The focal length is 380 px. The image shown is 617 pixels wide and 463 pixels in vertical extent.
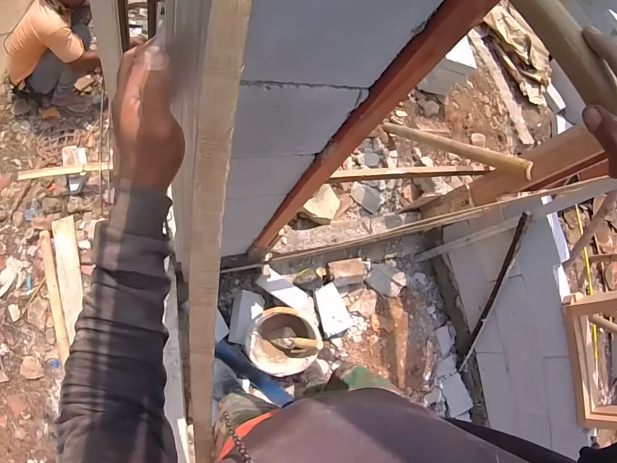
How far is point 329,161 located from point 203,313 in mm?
388

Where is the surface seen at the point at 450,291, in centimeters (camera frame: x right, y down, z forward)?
(67.9, 27.8, 171.8)

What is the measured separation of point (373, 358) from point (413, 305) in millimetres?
316

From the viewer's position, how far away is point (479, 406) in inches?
64.20

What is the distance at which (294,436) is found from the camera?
33.1 centimetres

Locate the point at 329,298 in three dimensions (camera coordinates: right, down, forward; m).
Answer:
(0.089, 0.276, 1.557)

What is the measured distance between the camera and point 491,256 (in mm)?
1409

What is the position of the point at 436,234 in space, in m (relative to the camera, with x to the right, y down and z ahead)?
(0.617, 0.007, 1.762)

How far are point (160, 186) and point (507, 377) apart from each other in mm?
1641

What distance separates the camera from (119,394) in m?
0.304

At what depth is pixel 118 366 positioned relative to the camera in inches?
12.09

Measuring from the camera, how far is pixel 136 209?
31.4 cm

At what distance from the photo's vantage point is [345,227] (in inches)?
61.51

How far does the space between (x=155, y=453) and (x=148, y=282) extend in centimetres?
16.1

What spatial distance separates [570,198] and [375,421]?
4.243 feet

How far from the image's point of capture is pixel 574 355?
1076 mm

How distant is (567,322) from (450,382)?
0.741 metres

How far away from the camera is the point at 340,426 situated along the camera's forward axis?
329mm
